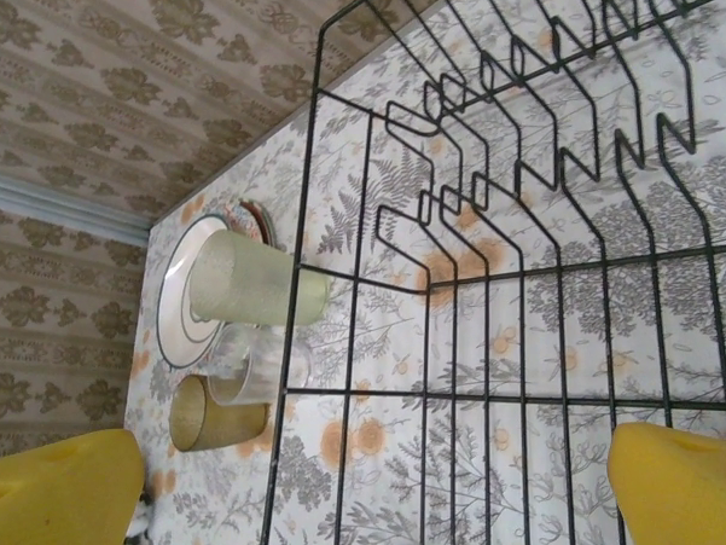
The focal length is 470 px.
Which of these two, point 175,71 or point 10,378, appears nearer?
point 175,71

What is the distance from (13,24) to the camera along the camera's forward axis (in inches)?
19.99

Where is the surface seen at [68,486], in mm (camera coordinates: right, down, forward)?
(-46, 33, 74)

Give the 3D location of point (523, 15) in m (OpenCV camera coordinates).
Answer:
(0.132, -0.211, 0.381)

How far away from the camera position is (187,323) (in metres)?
0.631

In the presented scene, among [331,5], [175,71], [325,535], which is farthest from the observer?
[175,71]

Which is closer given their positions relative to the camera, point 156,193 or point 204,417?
point 204,417

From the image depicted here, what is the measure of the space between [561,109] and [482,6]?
14.7cm

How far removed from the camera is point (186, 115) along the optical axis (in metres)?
0.650

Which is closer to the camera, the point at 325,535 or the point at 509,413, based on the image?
the point at 509,413

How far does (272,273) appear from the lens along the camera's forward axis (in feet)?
1.359

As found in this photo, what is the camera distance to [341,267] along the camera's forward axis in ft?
1.543

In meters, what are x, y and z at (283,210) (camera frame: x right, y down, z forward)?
(-0.096, -0.074, 0.570)

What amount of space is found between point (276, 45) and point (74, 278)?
0.575 meters

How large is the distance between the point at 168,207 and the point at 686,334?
846 mm

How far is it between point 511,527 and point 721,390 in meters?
0.147

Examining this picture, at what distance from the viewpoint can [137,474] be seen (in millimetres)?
94

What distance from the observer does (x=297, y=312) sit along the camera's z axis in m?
0.444

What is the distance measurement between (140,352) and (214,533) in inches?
14.37

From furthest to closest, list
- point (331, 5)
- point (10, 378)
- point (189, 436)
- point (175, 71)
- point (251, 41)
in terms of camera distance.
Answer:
1. point (10, 378)
2. point (175, 71)
3. point (251, 41)
4. point (331, 5)
5. point (189, 436)

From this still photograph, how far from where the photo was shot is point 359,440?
0.401 metres

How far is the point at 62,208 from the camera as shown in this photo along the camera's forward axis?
83.3 cm

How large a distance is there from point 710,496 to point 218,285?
1.229ft
